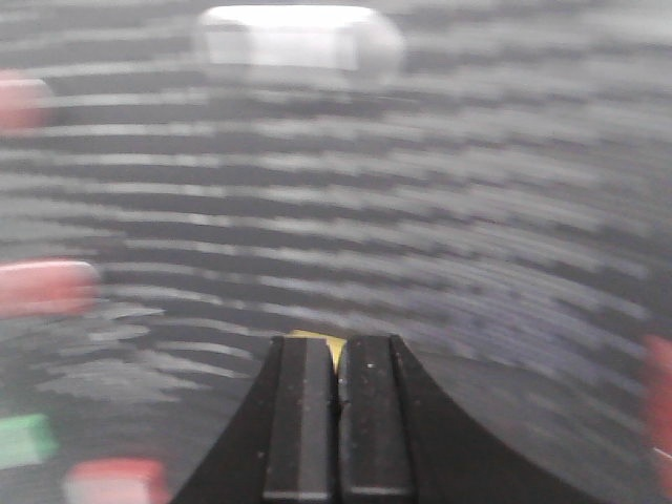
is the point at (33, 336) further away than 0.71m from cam no
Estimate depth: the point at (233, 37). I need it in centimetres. 22.1cm, roughly.
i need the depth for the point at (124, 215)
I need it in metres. Its depth is about 0.308m.
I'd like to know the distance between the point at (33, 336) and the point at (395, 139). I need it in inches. 9.0in or so.
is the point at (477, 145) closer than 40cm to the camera yes
